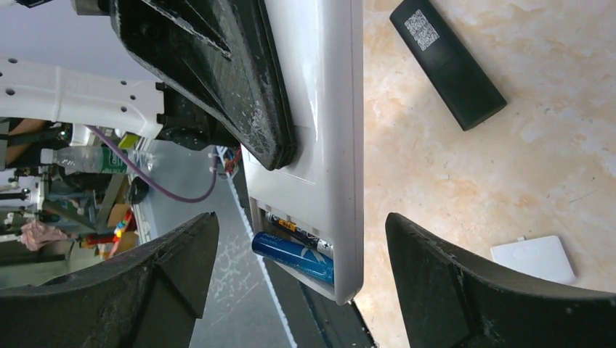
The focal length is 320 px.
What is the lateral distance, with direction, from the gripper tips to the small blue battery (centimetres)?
Left by 0.5 cm
